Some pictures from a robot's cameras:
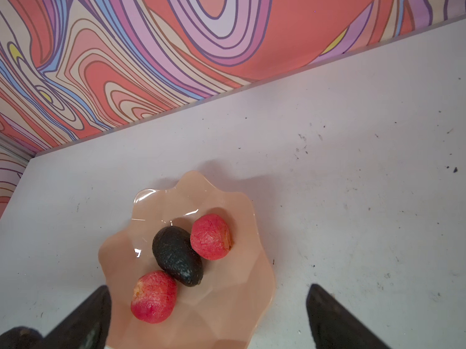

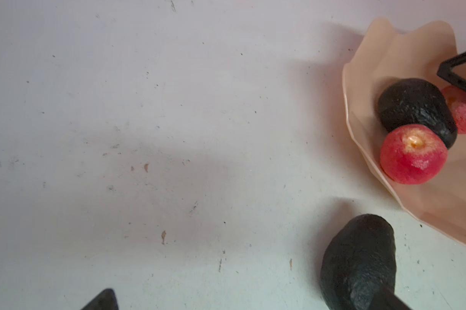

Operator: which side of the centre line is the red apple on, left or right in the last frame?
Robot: right
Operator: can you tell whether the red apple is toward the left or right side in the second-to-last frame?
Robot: left
